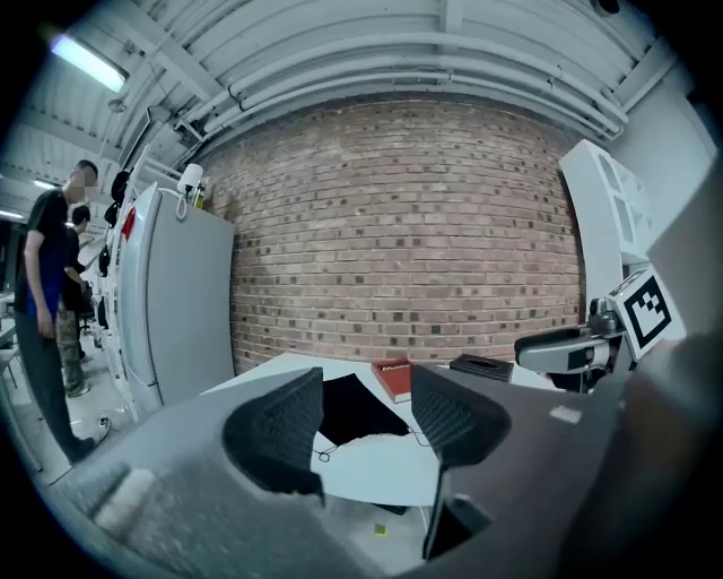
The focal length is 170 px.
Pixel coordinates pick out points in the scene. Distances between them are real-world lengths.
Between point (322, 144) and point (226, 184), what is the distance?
0.832 m

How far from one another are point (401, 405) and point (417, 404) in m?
0.475

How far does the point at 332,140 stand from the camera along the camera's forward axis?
0.858 meters

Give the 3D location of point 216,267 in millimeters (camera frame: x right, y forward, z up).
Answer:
(-809, 769, 105)

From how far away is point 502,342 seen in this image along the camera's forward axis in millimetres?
679

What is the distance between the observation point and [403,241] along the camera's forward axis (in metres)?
0.777

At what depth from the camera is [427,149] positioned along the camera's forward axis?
762 mm

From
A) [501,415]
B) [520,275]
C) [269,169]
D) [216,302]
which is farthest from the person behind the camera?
[269,169]

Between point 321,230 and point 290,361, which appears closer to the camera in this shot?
point 290,361

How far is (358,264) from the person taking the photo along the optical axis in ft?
2.664

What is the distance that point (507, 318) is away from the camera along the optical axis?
67.9 cm

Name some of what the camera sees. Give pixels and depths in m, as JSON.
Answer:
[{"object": "bag", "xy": [356, 411], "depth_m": 0.424}]

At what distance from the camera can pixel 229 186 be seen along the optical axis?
99.6 cm

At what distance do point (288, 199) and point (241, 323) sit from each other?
0.818m

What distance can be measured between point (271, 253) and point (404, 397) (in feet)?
3.103

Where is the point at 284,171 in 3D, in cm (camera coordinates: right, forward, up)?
(-50.1, 90.7, 73.3)

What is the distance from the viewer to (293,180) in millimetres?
892
